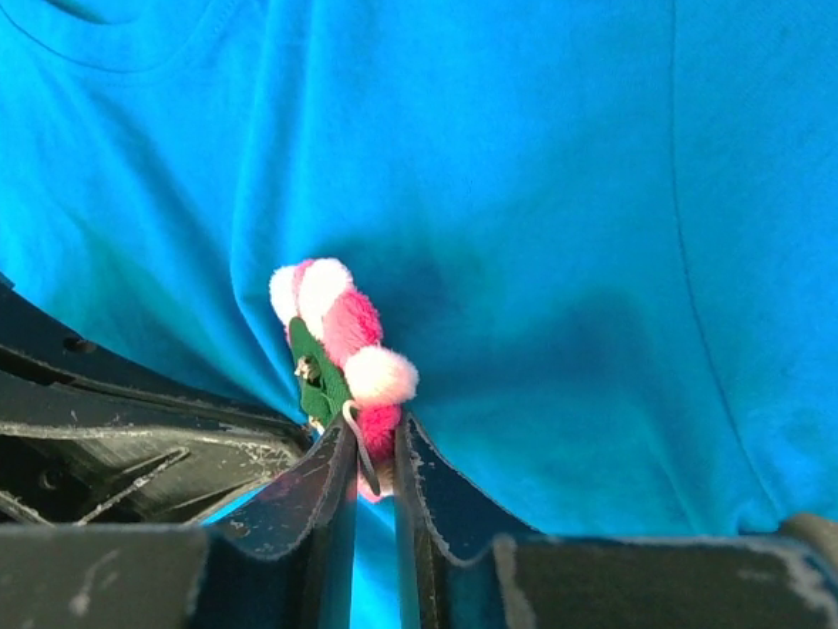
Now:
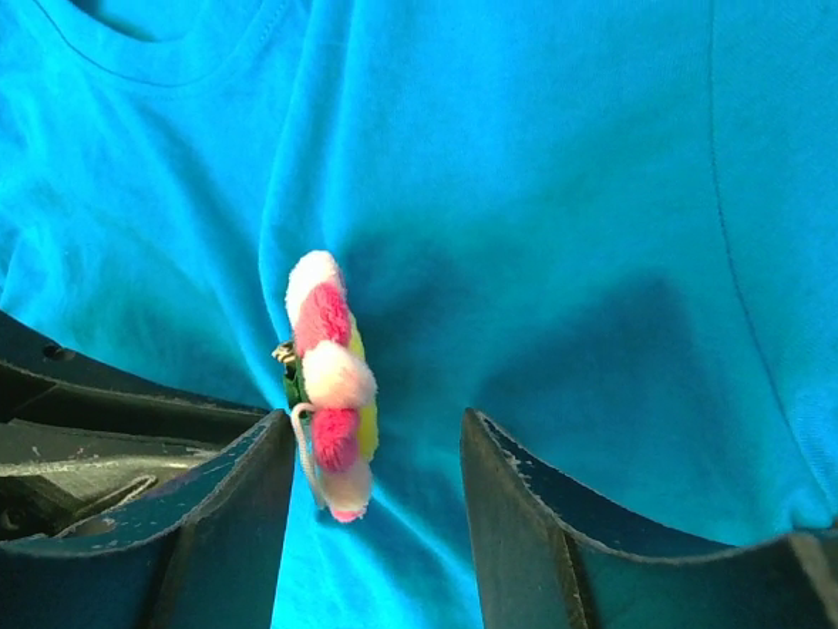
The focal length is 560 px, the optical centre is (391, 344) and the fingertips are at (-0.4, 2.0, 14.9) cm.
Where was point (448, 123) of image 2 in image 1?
[414, 128]
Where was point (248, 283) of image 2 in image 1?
[217, 282]
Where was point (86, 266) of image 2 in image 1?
[47, 256]
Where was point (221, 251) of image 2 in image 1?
[185, 248]
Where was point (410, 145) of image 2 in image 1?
[376, 150]
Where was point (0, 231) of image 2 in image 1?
out of view
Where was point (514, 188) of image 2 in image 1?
[480, 198]
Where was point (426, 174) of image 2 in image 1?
[393, 180]
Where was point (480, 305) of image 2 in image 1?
[450, 312]
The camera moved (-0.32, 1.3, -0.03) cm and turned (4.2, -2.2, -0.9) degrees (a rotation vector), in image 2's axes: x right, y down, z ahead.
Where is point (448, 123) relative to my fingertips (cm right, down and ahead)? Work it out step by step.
Same point in image 1: (414, 128)
Lens distortion: small
Without the rotation = (414, 128) rotated by (-4.2, 2.2, 0.9) degrees = (438, 174)
Disparity in y = 174 − 123 = 51 px
Pixels from centre = 174 − 344 = -170 px
Depth = (focal length × move down − pixels from centre × move ahead) ÷ disparity = (560 × 1.3 − (-170) × (-0.03)) ÷ 51 = (728 − 5.1) ÷ 51 = 722.9 ÷ 51 = 14.2 cm
Right of the camera = (x − centre x) × depth ÷ focal length = (448 − 391) × 14.2 ÷ 560 = 1.4 cm
Down from the camera = (y − centre y) × depth ÷ focal length = (123 − 344) × 14.2 ÷ 560 = -5.6 cm
Offset = (right, down, depth) − fingertips = (1.4, -5.6, 14.2) − (-0.4, 2.0, 14.9) = (1.8, -7.6, -0.7) cm
Between the fingers? no
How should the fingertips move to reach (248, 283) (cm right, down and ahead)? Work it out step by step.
Same point in image 1: (217, 282)
Lens distortion: small
Without the rotation = (217, 282) rotated by (-4.2, 2.2, 0.9) degrees = (242, 321)
Disparity in y = 321 − 283 = 38 px
Pixels from centre = 321 − 344 = -23 px
Depth = (focal length × move down − pixels from centre × move ahead) ÷ disparity = (560 × 1.3 − (-23) × (-0.03)) ÷ 38 = (728 − 0.69) ÷ 38 = 727.31 ÷ 38 = 19.1 cm
Right of the camera = (x − centre x) × depth ÷ focal length = (248 − 391) × 19.1 ÷ 560 = -4.9 cm
Down from the camera = (y − centre y) × depth ÷ focal length = (283 − 344) × 19.1 ÷ 560 = -2.1 cm
Offset = (right, down, depth) − fingertips = (-4.9, -2.1, 19.1) − (-0.4, 2.0, 14.9) = (-4.5, -4.1, 4.2) cm
Between the fingers? no
